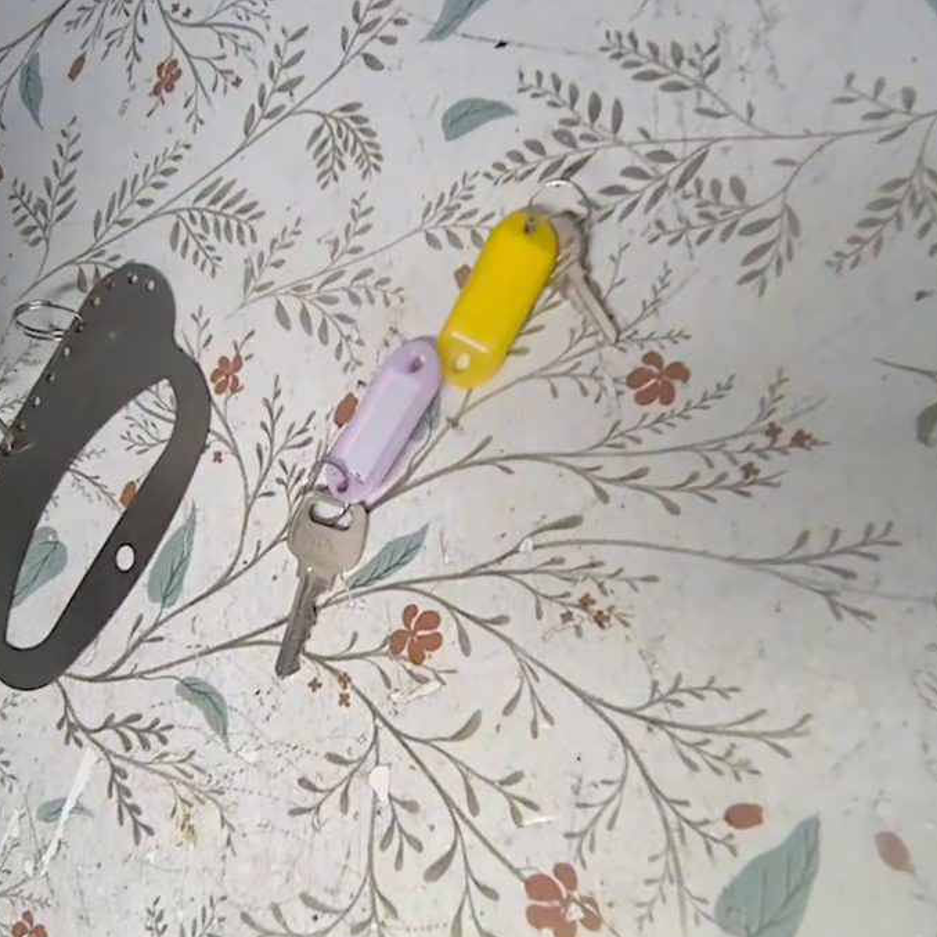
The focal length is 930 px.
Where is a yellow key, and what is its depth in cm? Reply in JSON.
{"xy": [512, 270], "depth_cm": 25.6}
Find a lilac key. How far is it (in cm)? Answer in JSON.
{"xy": [364, 461], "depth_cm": 26.9}
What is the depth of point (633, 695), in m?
0.232
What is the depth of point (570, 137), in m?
0.262
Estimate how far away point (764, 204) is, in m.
0.236
